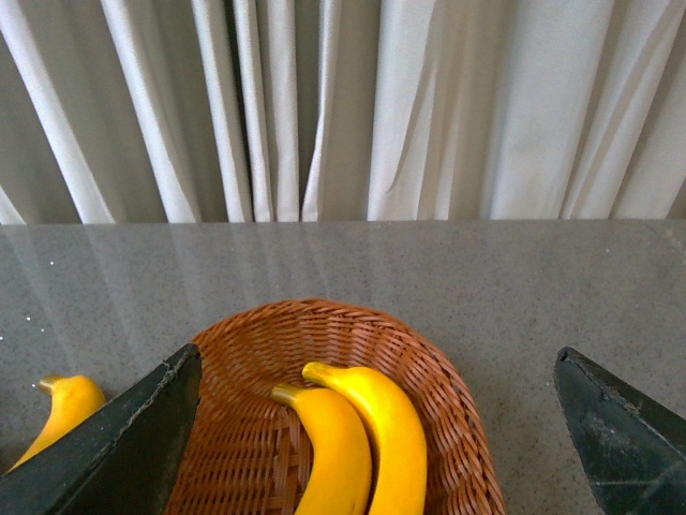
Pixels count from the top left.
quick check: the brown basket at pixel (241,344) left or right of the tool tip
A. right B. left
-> B. left
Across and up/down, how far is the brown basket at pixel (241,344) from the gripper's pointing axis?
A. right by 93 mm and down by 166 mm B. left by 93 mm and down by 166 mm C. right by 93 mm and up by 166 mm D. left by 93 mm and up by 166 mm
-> B. left by 93 mm and down by 166 mm
